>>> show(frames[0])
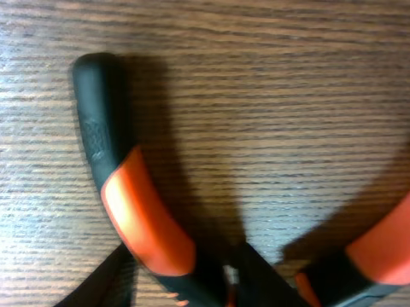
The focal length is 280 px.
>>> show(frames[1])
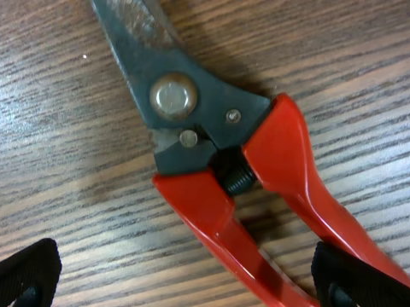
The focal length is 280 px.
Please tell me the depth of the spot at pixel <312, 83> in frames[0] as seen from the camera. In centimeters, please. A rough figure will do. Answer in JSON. {"estimate_cm": 8}
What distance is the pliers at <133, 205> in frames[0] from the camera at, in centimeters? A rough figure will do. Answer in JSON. {"estimate_cm": 7}
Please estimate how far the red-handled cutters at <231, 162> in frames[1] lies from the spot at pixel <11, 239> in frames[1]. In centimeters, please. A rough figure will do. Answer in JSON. {"estimate_cm": 10}
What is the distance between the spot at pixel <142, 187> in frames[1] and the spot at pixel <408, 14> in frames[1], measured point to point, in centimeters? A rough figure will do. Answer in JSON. {"estimate_cm": 10}
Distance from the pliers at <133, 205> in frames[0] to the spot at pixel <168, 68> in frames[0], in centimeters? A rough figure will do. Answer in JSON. {"estimate_cm": 4}
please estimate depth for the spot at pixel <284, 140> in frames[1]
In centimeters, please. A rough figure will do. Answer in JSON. {"estimate_cm": 9}
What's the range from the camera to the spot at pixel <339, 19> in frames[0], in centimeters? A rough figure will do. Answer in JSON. {"estimate_cm": 7}
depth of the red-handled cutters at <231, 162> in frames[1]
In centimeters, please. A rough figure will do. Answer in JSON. {"estimate_cm": 9}
